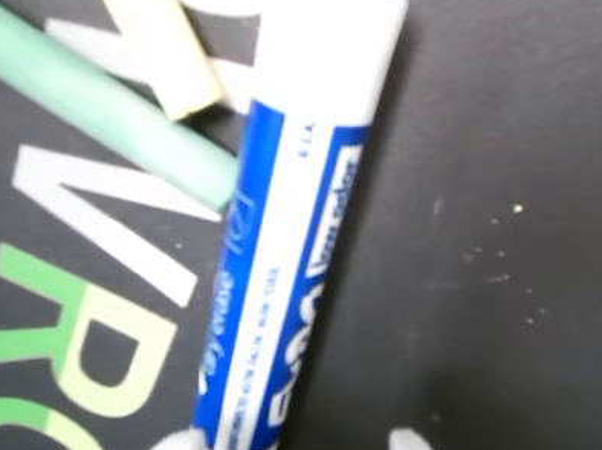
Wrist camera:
depth of the spot at <477, 272>
1) 0.093 meters
2) 0.049 meters
3) 0.177 meters
Answer:
1)
What distance is the spot at <575, 415> from the camera at?
1) 0.210 meters
2) 0.100 meters
Answer:
2)
What's the camera's distance to the spot at <17, 258>?
1) 0.013 meters
2) 0.055 meters
3) 0.027 meters
4) 0.113 meters
Answer:
4)
Which one is less deep in the scene, the spot at <38, 354> or the spot at <404, 148>?
1) the spot at <38, 354>
2) the spot at <404, 148>
Answer:
2)
How far does the camera sit from the spot at <126, 41>?
1) 0.022 meters
2) 0.090 meters
3) 0.011 meters
4) 0.044 meters
Answer:
2)
